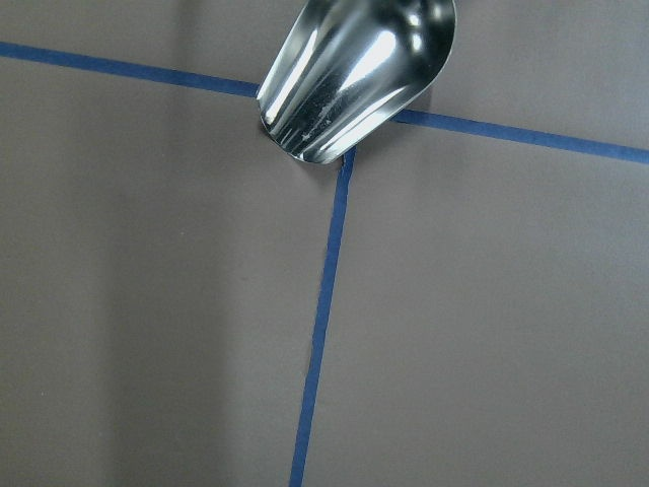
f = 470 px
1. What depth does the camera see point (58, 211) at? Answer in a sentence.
The camera sees point (58, 211) at a depth of 34.2 cm.
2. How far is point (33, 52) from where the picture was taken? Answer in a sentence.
In camera coordinates, point (33, 52) has a depth of 33.1 cm.
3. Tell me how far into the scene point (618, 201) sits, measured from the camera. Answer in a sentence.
In camera coordinates, point (618, 201) has a depth of 36.0 cm.
